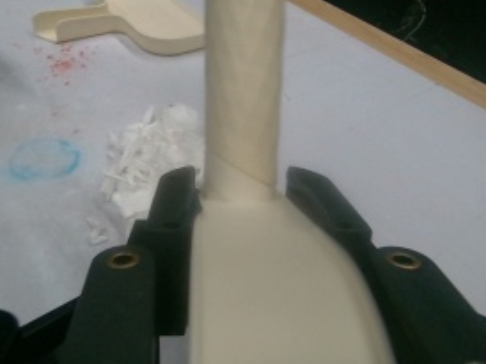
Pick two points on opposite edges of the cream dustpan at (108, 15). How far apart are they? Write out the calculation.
Physical size ≈ 17.8 cm
Endpoints: (36, 15), (195, 15)
Apparent size = 195 - 36 = 159 px
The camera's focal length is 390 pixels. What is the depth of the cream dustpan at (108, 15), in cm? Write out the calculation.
Depth = focal length · physical size / apparent size = 390 · 17.8 / 159 = 43.7 cm
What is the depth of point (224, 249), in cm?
8.4
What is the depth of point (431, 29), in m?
1.761
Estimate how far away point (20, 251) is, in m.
0.227
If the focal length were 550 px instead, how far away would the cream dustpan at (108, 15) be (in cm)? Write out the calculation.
Depth = focal length · physical size / apparent size = 550 · 17.8 / 159 = 61.6 cm
